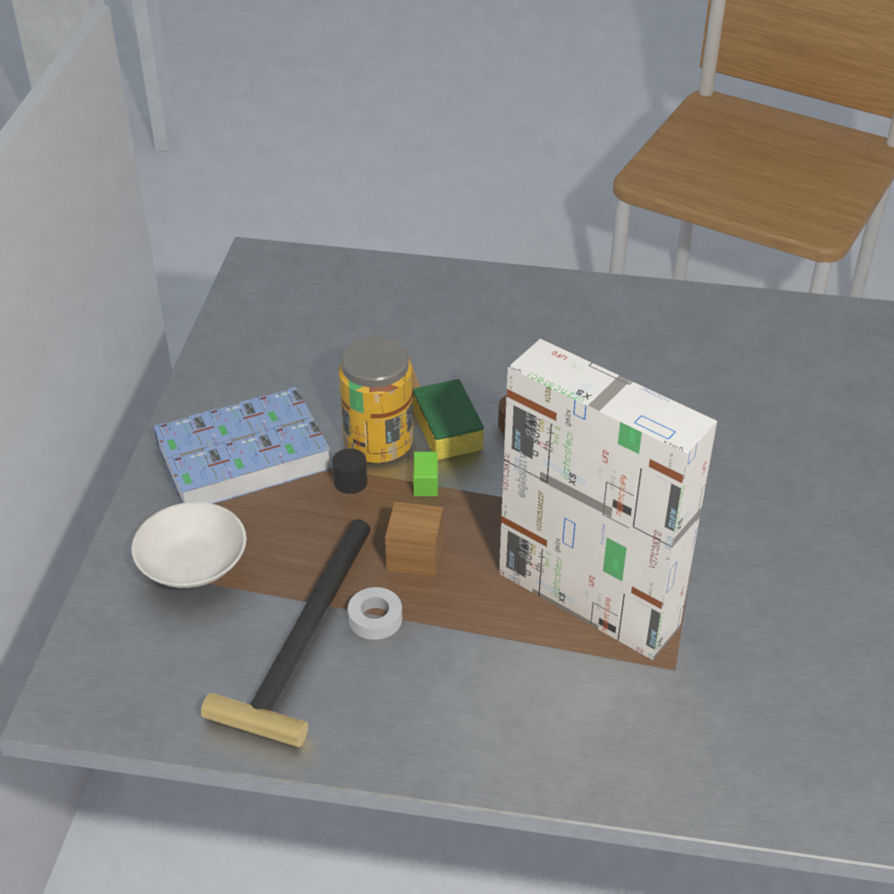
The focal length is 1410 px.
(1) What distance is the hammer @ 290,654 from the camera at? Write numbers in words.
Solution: one hundred fifty-two centimetres
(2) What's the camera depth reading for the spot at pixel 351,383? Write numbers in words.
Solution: one hundred seventy centimetres
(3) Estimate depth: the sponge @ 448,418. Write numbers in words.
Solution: one hundred seventy-seven centimetres
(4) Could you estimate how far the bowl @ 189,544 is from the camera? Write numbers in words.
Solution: one hundred sixty-seven centimetres
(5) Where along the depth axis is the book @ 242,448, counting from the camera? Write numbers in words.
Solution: one hundred seventy-four centimetres
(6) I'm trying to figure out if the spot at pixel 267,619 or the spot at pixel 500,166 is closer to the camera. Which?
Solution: the spot at pixel 267,619
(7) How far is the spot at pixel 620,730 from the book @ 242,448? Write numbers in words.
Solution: fifty-nine centimetres
